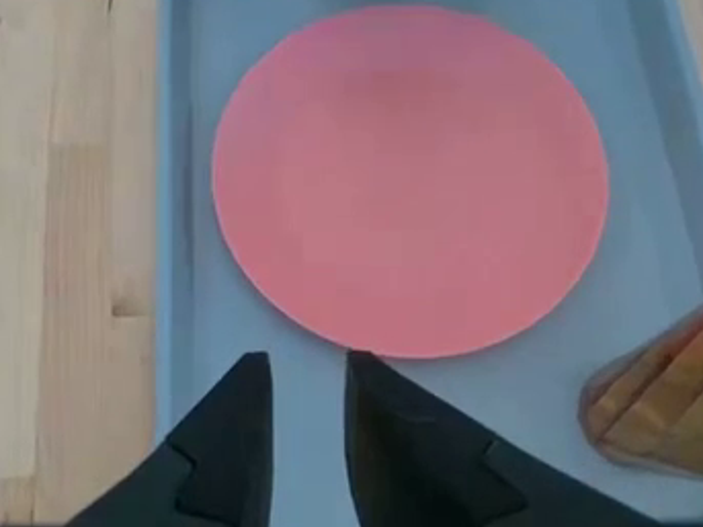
The spot at pixel (388, 60) and the spot at pixel (50, 474) differ in depth, and the closer of them is the spot at pixel (50, 474).
Along the camera's viewing axis, the spot at pixel (667, 478) is 42 centimetres out.
Measured from the camera, the closer of the spot at pixel (44, 13) and the spot at pixel (281, 468) is the spot at pixel (281, 468).
The z-distance from the camera to the spot at pixel (306, 292) is 42 centimetres.
The spot at pixel (83, 343) has a depth from the camera of 40 centimetres.
